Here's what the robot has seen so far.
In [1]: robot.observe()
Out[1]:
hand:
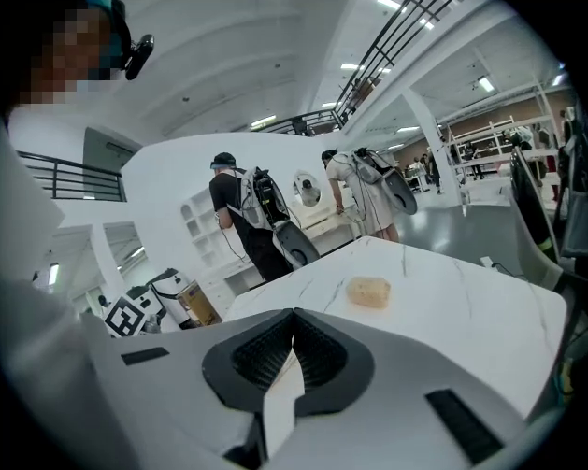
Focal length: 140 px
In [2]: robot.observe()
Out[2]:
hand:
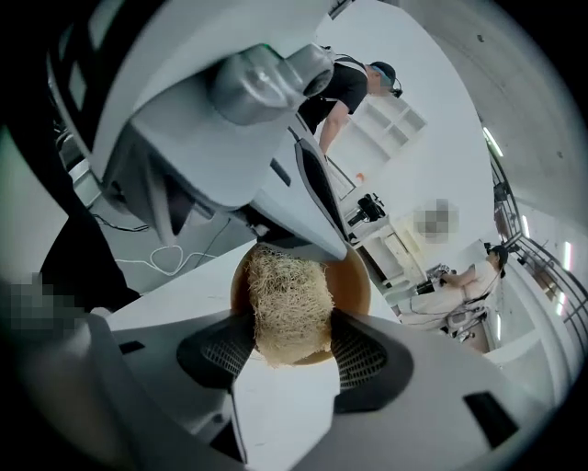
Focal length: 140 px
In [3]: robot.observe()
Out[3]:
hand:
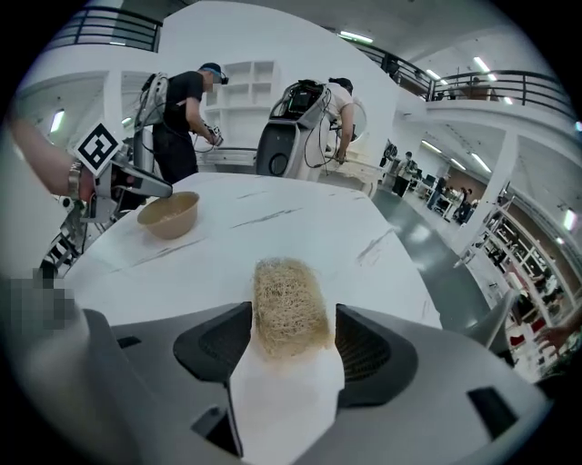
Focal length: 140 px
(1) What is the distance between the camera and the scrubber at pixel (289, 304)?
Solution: The camera is 10 cm from the scrubber at pixel (289, 304).
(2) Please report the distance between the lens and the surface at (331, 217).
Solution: 31 cm or so.
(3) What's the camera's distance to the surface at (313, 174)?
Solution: Approximately 101 cm.
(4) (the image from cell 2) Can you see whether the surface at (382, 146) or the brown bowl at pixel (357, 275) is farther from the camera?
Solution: The surface at (382, 146), I'd say.
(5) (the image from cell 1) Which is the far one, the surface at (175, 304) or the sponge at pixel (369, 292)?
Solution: The more distant is the surface at (175, 304).
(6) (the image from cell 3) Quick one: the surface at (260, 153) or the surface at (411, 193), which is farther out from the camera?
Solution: The surface at (411, 193) is the more distant one.
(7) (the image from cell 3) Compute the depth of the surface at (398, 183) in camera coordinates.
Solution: 362 cm or so.
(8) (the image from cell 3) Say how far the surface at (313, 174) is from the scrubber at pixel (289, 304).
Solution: The distance is about 107 cm.
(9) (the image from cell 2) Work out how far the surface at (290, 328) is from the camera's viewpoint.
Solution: Close to 6 cm.
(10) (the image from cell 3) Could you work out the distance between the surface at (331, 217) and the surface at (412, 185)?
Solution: They're about 578 cm apart.
